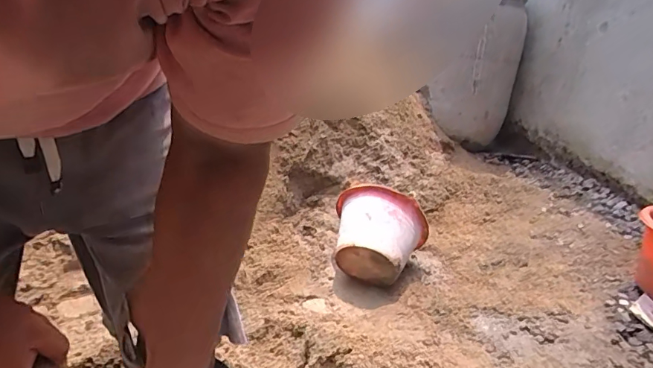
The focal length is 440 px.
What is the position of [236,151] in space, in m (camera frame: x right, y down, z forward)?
(-0.083, -0.030, 0.408)

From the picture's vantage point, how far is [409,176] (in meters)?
1.779

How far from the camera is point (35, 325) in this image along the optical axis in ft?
1.424

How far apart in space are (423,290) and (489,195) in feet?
2.601

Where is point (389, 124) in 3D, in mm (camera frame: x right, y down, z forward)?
(280, -267, 1974)

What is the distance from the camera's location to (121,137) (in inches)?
20.79

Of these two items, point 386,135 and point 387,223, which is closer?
point 387,223

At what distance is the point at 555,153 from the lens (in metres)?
2.257

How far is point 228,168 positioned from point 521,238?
4.909 ft

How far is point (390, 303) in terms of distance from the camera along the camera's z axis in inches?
50.43

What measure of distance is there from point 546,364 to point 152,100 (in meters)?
1.043

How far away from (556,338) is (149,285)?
111.4 cm

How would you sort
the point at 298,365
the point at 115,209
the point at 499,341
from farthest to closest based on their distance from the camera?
the point at 499,341
the point at 298,365
the point at 115,209

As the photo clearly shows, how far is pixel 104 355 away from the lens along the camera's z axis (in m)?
0.818

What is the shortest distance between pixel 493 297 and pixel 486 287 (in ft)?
0.159

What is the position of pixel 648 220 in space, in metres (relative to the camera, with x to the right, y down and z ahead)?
(0.944, 0.106, 1.295)

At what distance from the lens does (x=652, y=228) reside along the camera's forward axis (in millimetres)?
1267

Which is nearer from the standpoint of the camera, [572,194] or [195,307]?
[195,307]

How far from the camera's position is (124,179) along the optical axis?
1.738ft

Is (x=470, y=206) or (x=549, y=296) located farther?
(x=470, y=206)

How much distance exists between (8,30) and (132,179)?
33.8cm

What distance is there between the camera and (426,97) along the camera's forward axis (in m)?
2.402

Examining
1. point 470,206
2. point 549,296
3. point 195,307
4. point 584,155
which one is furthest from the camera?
point 584,155
